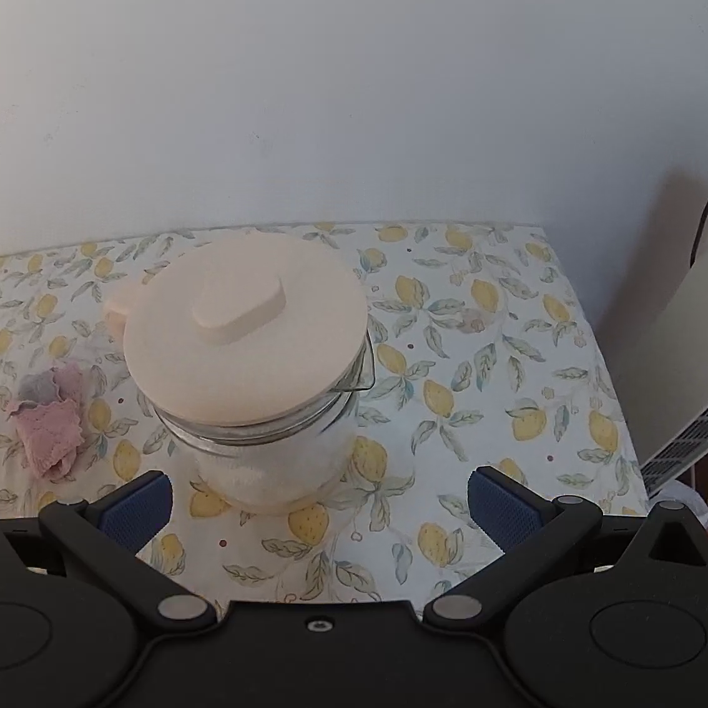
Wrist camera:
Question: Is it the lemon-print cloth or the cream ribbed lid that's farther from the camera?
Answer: the lemon-print cloth

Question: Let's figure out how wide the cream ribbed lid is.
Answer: 14.4 cm

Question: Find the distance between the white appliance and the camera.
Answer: 42.4 cm

